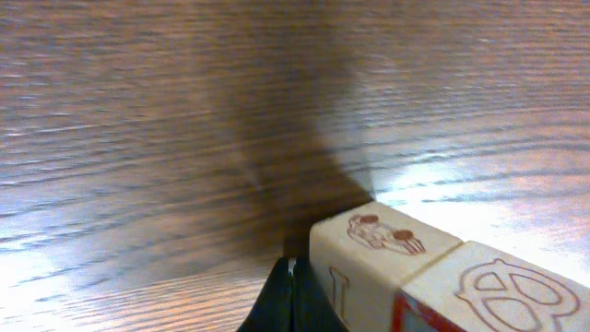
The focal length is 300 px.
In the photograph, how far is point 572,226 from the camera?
0.471 feet

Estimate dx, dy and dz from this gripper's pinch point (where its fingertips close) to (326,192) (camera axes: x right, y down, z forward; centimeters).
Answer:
(1.1, -2.5, 0.3)

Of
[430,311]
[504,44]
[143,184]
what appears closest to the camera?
[430,311]

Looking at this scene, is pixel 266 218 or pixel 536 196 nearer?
pixel 266 218

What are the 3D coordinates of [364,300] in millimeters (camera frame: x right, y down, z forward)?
(17, 34, 75)

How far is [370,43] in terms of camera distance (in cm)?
8.8

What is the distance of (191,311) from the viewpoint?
97 millimetres

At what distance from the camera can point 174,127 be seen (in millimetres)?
79

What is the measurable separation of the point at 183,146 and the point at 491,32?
0.10 metres

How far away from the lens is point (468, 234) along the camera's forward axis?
0.12 meters

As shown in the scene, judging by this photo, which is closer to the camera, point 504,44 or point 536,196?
point 504,44

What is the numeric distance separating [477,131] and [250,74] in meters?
0.09

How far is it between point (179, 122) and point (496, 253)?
9.0cm

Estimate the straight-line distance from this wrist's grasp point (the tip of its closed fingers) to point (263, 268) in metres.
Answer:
0.01

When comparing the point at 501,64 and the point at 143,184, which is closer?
the point at 143,184

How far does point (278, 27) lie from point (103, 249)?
7.8 cm

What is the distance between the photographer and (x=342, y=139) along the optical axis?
0.310 ft

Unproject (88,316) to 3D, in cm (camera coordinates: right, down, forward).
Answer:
(-6.1, 4.4, 8.7)

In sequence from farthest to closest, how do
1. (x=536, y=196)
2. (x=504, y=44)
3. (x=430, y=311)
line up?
(x=536, y=196) > (x=504, y=44) > (x=430, y=311)

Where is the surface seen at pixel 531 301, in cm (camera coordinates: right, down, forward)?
(4.8, 2.8, 6.1)

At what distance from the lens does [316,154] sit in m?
0.09

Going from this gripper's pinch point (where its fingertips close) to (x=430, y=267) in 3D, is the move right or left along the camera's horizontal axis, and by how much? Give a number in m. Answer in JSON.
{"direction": "right", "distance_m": 0.034}

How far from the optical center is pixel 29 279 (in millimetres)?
80

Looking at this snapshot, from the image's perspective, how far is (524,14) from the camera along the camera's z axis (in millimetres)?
100

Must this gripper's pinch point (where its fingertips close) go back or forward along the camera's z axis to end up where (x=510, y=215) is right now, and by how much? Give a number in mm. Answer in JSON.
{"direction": "forward", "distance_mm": 33}

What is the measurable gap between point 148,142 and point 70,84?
0.02 m

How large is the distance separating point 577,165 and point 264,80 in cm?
14.4
